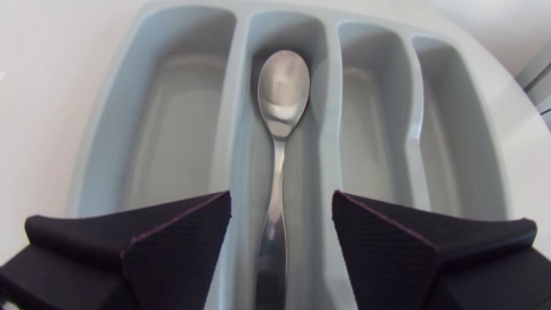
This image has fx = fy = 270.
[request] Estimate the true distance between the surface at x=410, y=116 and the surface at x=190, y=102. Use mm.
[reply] 169 mm
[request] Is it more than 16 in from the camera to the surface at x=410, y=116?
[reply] no
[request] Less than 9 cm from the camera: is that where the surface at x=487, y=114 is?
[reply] no
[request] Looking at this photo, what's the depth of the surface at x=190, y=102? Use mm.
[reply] 205 mm
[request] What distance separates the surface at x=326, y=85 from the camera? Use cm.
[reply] 17.0 cm
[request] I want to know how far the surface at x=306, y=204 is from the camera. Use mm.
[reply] 171 mm
